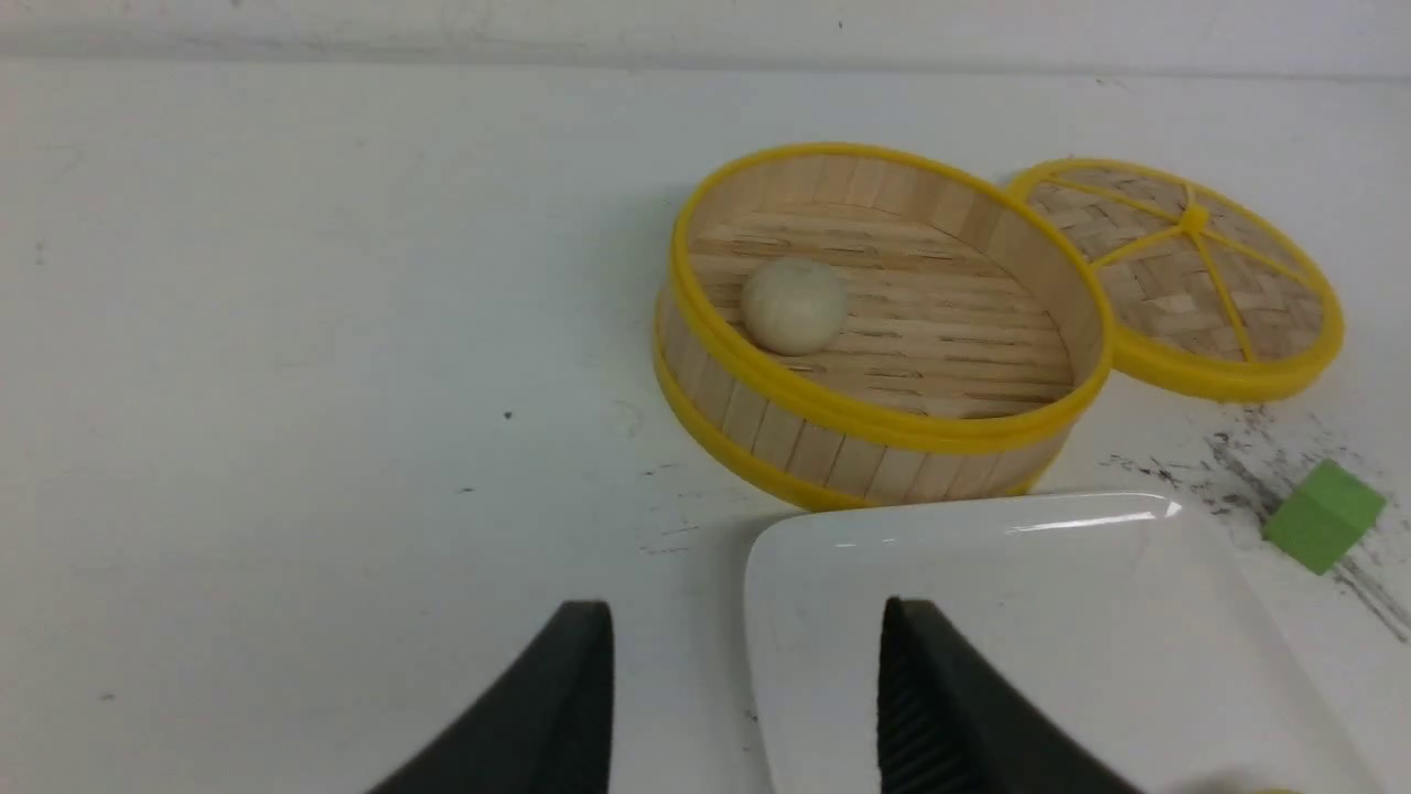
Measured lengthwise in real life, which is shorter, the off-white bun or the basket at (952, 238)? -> the off-white bun
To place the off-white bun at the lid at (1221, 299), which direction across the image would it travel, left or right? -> right
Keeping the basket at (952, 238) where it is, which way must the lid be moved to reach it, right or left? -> left
